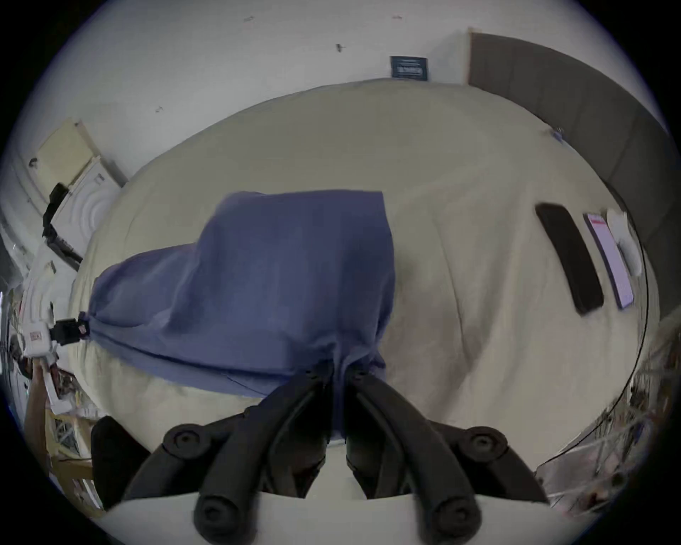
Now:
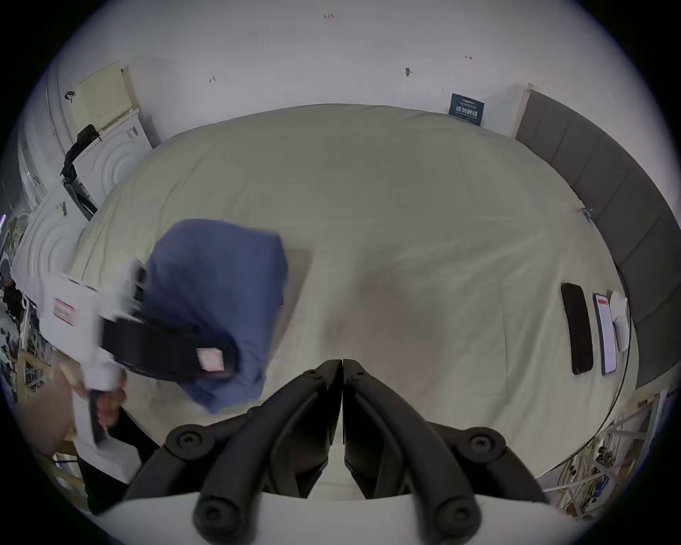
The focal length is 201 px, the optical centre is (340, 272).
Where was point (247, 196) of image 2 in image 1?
[184, 205]
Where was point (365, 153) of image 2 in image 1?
[287, 133]
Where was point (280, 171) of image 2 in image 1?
[211, 174]
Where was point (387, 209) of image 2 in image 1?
[298, 175]
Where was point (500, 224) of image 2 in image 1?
[435, 156]
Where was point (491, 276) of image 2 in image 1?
[424, 211]
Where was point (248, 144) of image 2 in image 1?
[192, 159]
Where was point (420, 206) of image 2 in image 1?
[334, 163]
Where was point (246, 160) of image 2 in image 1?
[188, 174]
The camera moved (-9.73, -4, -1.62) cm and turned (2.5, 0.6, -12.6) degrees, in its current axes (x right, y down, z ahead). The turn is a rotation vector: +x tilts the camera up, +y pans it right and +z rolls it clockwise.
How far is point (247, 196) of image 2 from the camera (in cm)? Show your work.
In image 1: (184, 205)
Lens distortion: too large to triangulate
Depth ≈ 30.2 cm
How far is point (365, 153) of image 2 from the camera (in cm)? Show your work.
In image 1: (287, 133)
Lens distortion: too large to triangulate
Depth ≈ 36.2 cm
